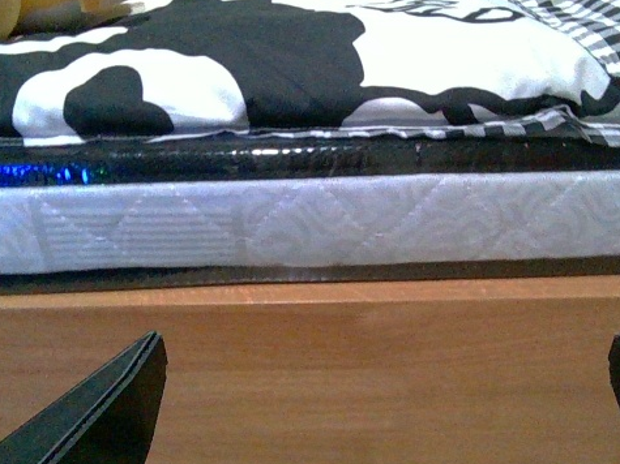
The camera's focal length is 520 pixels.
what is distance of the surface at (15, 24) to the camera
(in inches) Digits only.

13.8

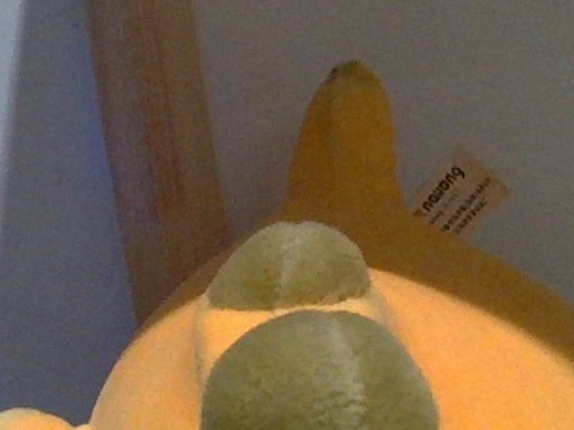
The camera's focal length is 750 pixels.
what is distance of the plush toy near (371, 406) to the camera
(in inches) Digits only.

2.6

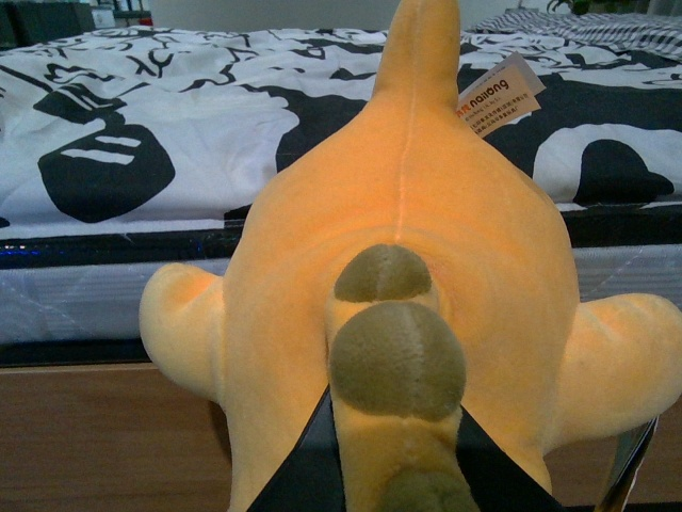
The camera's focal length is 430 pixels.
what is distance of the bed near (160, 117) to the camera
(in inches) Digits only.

11.5

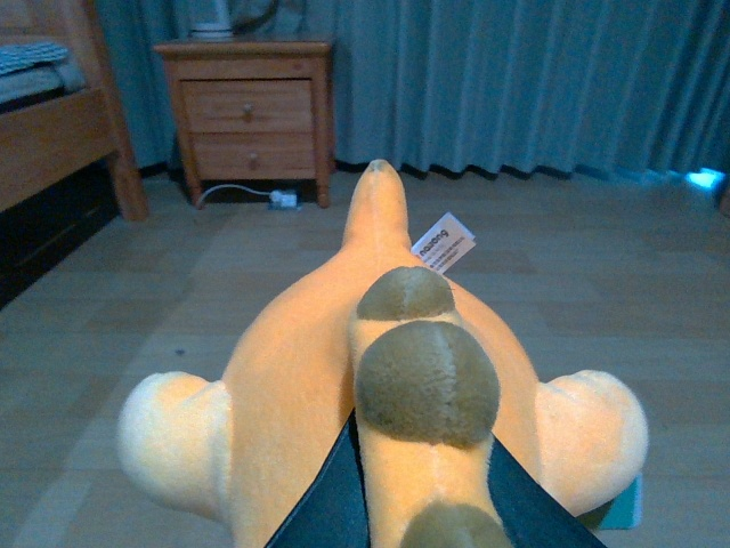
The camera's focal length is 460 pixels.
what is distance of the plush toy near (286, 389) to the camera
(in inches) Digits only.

5.1

